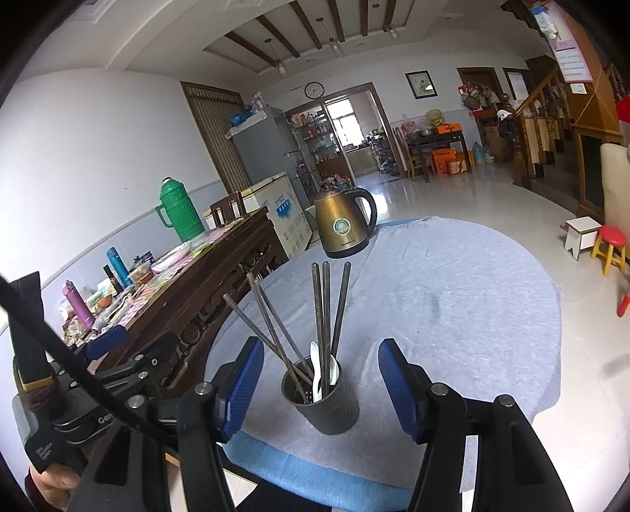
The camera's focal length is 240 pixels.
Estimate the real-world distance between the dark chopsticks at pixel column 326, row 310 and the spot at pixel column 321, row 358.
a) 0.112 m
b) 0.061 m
b
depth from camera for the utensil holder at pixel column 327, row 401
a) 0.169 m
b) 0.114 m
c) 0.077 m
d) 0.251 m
d
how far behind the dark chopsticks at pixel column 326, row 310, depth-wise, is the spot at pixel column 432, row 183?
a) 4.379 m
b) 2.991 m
b
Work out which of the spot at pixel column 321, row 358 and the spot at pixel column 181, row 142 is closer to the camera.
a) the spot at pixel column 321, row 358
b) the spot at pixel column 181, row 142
a
